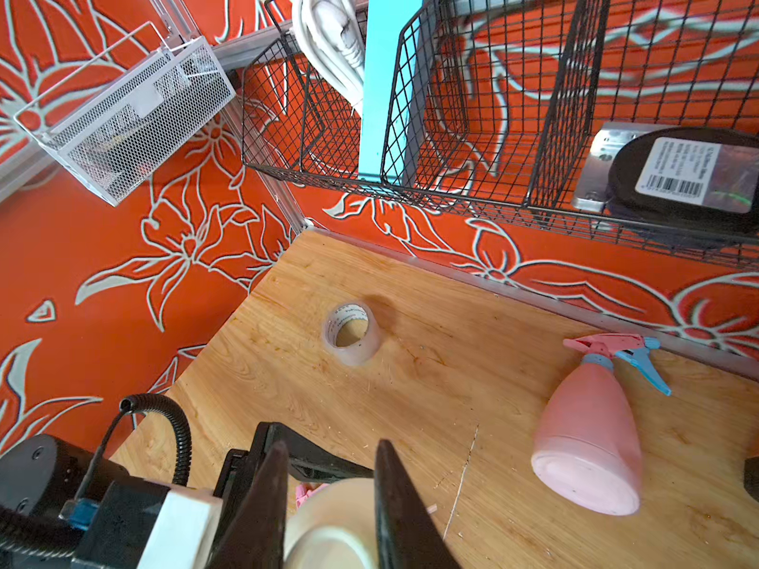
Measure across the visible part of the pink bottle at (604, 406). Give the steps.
True size ≈ 19.6 cm
Opposite edges: (577, 503), (625, 334)
Size in the image = √((625 - 577)² + (503 - 334)²) = 176 px
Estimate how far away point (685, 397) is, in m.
0.348
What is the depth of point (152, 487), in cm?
13.7
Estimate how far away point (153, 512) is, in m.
0.132
